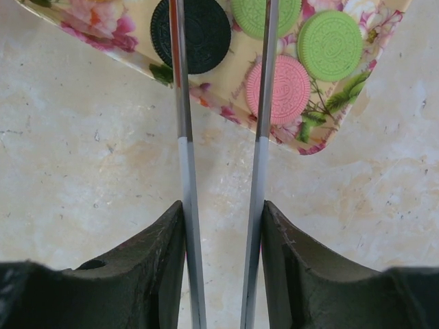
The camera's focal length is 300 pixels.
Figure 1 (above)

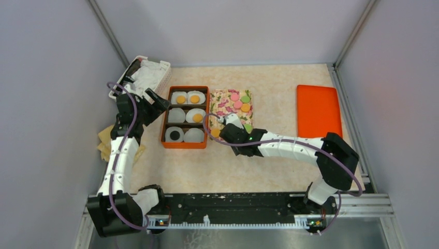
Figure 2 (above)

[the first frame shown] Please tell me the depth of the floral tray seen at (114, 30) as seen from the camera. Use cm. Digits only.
17.7
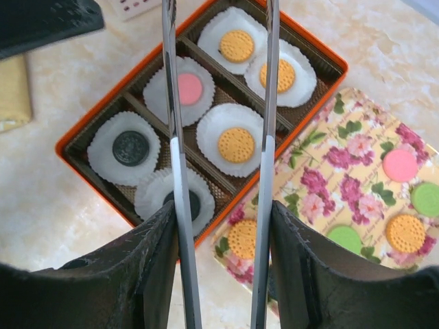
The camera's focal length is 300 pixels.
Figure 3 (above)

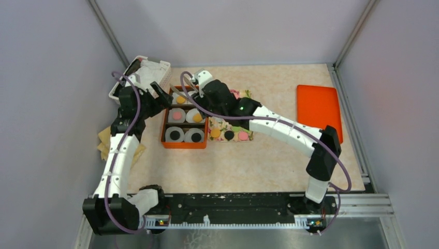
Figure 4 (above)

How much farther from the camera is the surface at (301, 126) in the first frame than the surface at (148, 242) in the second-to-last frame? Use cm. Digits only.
11.6
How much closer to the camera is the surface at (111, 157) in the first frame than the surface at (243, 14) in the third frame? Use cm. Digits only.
22.6
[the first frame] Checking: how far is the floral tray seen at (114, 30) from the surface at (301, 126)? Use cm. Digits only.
13.5
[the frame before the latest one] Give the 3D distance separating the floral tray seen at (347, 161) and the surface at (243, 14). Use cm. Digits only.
25.4
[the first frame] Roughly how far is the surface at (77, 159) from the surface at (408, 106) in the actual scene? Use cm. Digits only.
24.3
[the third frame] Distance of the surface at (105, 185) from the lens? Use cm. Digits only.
36.4
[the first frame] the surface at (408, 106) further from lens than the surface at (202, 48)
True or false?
True
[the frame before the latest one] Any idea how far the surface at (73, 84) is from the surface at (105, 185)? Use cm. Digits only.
16.7
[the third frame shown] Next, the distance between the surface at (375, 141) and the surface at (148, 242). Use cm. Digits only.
38.5
